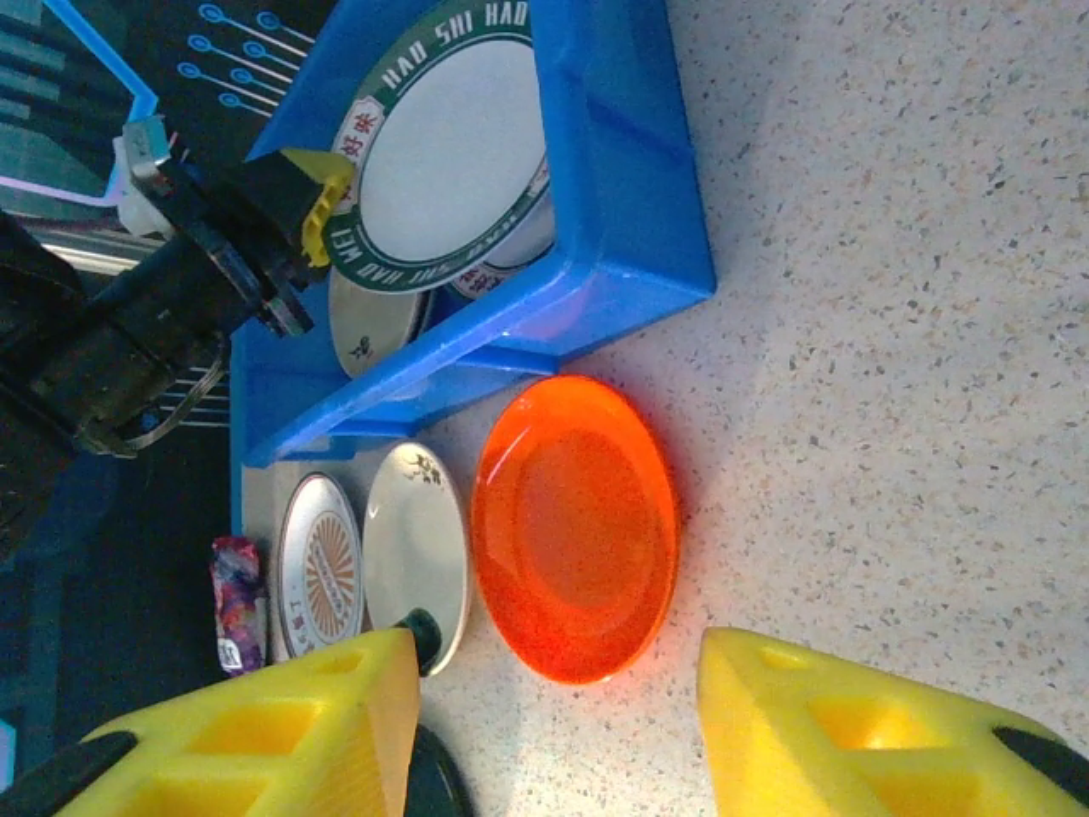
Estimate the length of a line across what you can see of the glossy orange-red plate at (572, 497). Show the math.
Actual span ~ 14.7 cm
Opposite edges: (574, 377), (574, 683)
Span in the image = 683 - 377 = 306 px
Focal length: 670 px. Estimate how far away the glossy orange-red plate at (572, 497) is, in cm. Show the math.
Depth = focal length * actual span / span in the image = 670 * 14.7 / 306 = 32.2 cm
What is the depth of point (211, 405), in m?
0.861
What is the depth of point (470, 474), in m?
0.424
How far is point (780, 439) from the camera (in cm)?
26.2
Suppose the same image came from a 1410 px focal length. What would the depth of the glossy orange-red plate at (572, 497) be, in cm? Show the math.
Depth = focal length * actual span / span in the image = 1410 * 14.7 / 306 = 67.7 cm
